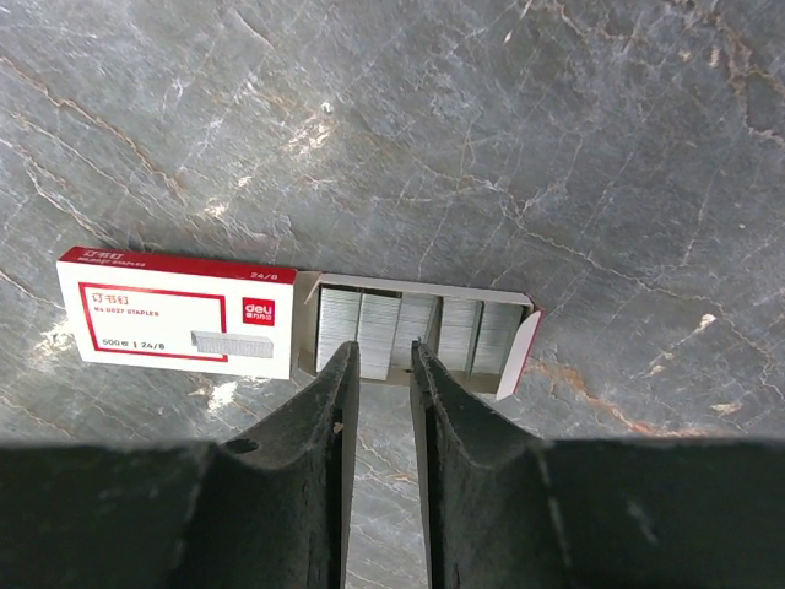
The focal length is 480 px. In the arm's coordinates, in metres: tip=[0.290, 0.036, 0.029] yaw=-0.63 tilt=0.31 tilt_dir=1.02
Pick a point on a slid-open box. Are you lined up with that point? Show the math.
Slid-open box: at (142, 309)
Where the gripper would land: (384, 321)
Gap right in the picture ≈ -0.076 m
Gap up in the picture ≈ 0.010 m
Picture right, in the arm's axes = (cos(yaw), sin(yaw)) = (cos(-0.63), sin(-0.63)) = (0.808, -0.589)
Picture up, in the arm's axes = (-sin(yaw), cos(yaw)) = (0.589, 0.808)
Move = gap right × picture right + gap up × picture up = -0.076 × (0.808, -0.589) + 0.010 × (0.589, 0.808) = (-0.056, 0.053) m
New position = tip + move = (0.290, 0.036) + (-0.056, 0.053) = (0.234, 0.089) m
Length of the move = √((-0.056)² + 0.053²) = 0.077 m
Lined up (within 0.02 m)? 0.077 ≥ 0.02, so no
